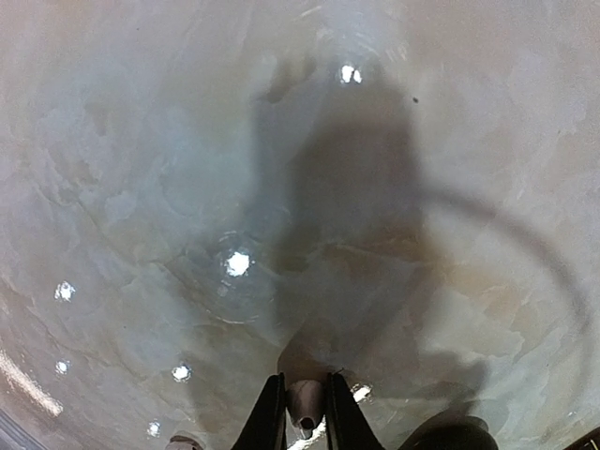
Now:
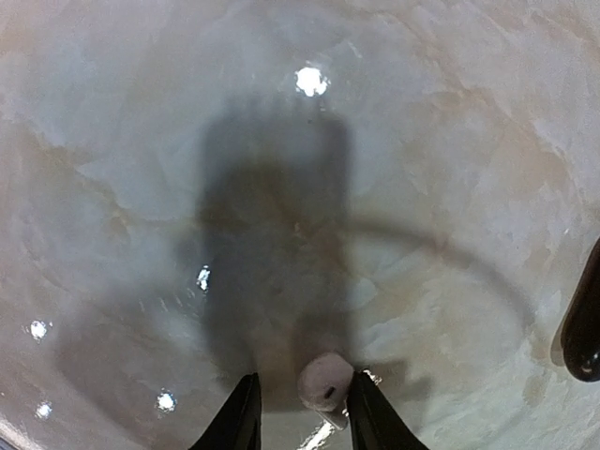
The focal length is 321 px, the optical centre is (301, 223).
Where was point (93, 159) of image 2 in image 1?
[33, 305]
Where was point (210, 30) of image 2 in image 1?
[64, 257]
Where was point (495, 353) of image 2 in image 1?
out of view
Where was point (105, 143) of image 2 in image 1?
[36, 300]
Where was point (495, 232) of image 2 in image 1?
hidden
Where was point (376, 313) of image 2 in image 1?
[192, 426]
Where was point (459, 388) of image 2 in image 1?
out of view
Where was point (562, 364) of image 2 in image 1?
out of view
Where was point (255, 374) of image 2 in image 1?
on the gripper
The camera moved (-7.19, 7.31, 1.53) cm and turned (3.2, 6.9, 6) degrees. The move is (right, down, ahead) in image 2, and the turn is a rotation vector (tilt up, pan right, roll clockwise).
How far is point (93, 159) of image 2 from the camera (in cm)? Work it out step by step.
In image 1: (33, 305)
Lens distortion: too large to triangulate
Depth by eye ≈ 7.3 cm
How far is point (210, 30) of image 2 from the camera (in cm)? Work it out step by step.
In image 1: (64, 257)
Lens distortion: too large to triangulate
Depth by eye ≈ 6.6 cm
